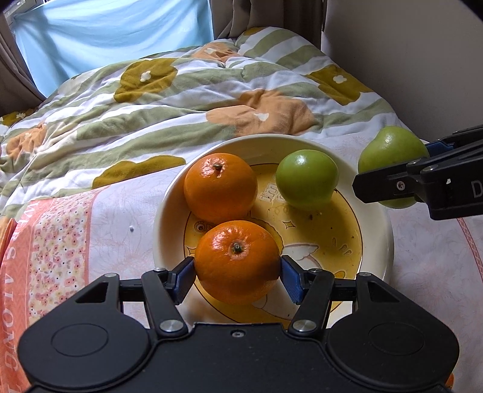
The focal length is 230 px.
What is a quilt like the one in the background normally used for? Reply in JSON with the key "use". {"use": "keeping warm in bed"}
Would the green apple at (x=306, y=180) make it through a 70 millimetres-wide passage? yes
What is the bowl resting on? On a tablecloth
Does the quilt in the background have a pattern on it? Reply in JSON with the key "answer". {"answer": "yes"}
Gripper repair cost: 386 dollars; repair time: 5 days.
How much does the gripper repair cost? The gripper repair costs 386 dollars.
